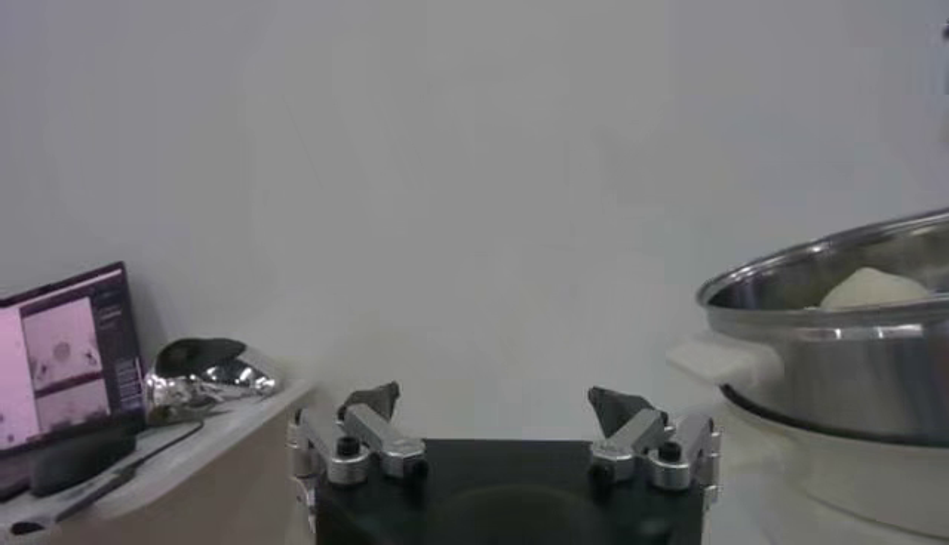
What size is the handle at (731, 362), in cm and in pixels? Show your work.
Actual size ≈ 7.3 cm
Endpoints: (673, 349), (782, 375)
Size in the image = sqrt((782 - 673)^2 + (375 - 349)^2) = 112 px
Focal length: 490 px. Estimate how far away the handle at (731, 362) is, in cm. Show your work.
Depth = focal length * actual size / size in the image = 490 * 7.3 / 112 = 31.9 cm
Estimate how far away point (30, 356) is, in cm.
73.5
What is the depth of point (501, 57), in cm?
66.6
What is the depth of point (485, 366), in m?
0.70
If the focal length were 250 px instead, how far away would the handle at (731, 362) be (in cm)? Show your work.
Depth = focal length * actual size / size in the image = 250 * 7.3 / 112 = 16.3 cm
